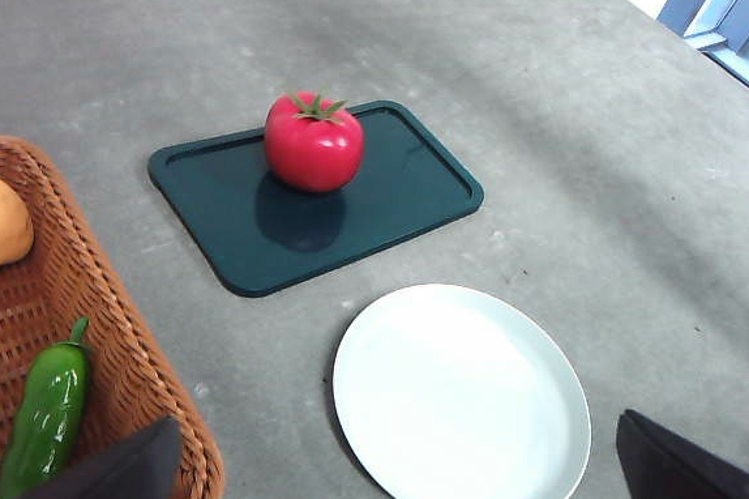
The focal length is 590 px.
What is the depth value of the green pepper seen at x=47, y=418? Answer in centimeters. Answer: 31.2 centimeters
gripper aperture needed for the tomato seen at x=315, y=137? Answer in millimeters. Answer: 81 millimeters
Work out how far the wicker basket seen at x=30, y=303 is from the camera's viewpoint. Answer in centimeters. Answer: 38.3 centimeters
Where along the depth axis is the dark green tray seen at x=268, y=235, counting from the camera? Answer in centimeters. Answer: 47.8 centimeters
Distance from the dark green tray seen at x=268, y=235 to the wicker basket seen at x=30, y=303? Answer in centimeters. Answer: 17.0 centimeters
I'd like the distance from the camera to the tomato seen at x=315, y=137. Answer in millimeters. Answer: 479 millimeters
